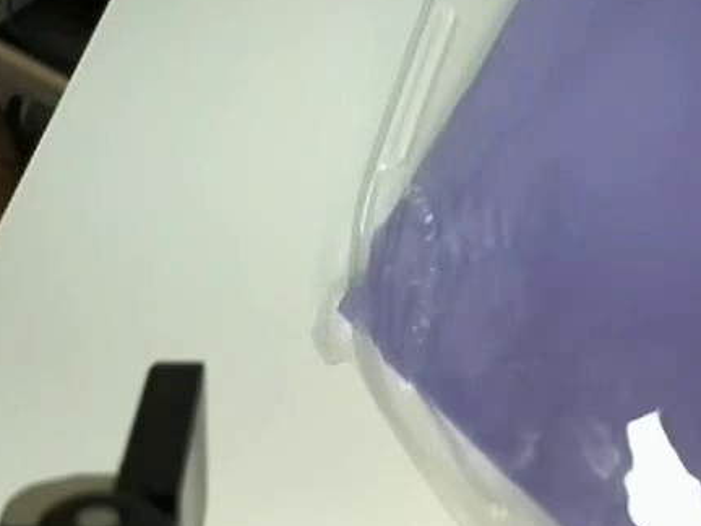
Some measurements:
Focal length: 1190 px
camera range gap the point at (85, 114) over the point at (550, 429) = 35.1cm
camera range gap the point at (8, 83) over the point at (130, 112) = 157.1cm
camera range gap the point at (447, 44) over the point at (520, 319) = 7.6cm
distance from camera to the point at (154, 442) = 13.3cm
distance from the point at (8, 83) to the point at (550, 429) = 201.9cm
